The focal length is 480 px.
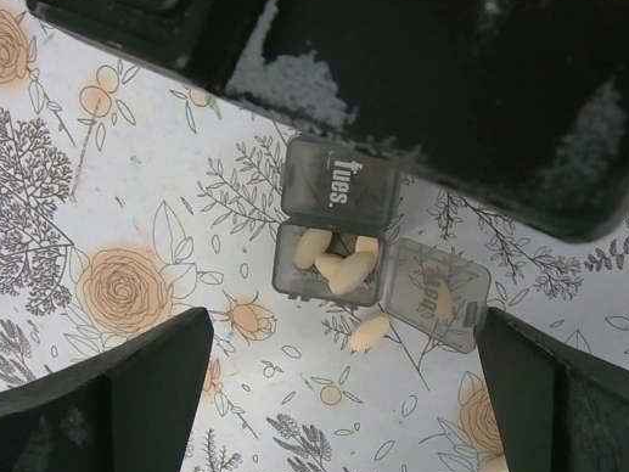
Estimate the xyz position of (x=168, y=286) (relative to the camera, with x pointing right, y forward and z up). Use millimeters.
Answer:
(-61, 203, -21)

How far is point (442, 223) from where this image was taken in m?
0.180

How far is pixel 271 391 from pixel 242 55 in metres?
0.169

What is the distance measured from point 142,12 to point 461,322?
0.113m

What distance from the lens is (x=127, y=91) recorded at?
0.189 m

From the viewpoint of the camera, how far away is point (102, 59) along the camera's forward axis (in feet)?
0.616

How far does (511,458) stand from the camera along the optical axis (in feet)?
0.379

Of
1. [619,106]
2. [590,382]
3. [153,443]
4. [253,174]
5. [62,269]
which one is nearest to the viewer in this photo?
[619,106]

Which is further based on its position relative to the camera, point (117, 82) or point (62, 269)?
point (62, 269)

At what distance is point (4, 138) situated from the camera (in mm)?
200

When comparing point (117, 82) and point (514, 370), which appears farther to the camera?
point (117, 82)

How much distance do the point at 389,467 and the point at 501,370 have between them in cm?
10.7

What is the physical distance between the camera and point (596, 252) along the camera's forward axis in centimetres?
17.4

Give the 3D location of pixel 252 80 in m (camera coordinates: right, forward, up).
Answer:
(-0.008, 0.062, 0.020)

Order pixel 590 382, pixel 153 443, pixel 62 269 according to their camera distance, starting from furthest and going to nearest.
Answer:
pixel 62 269 > pixel 153 443 > pixel 590 382

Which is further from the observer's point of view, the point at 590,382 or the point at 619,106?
the point at 590,382

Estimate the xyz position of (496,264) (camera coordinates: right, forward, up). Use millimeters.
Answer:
(71, 180, -11)

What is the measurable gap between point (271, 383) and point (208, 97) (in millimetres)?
120

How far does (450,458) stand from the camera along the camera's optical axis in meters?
0.200

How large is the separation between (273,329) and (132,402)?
10.4 centimetres

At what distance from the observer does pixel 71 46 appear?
0.189m

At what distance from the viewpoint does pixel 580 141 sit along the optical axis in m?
0.039

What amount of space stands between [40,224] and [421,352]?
0.168 m
